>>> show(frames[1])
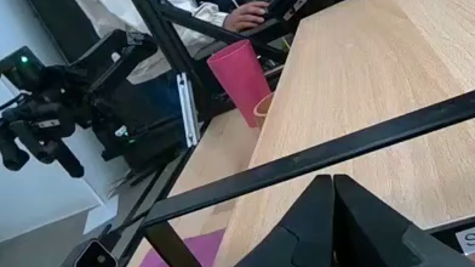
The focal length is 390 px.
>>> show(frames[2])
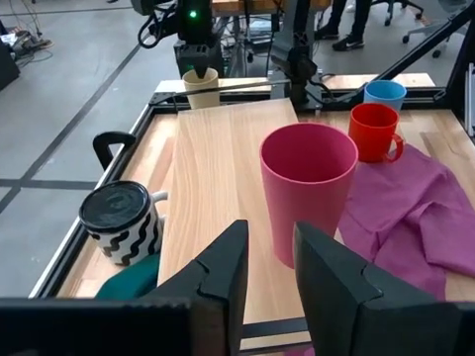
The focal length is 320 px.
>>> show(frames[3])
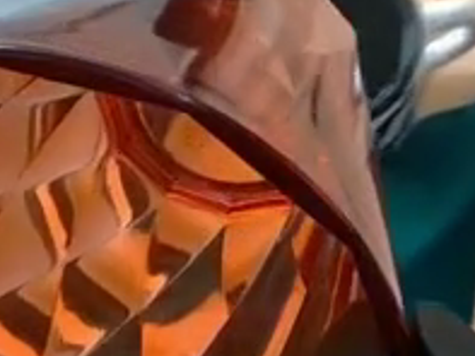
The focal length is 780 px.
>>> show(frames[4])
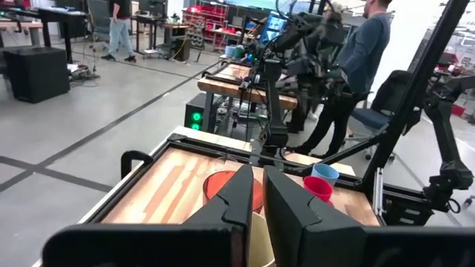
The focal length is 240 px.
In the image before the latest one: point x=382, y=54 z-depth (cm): 37.7
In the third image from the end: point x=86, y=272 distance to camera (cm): 50.9
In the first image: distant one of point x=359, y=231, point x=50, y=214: point x=50, y=214
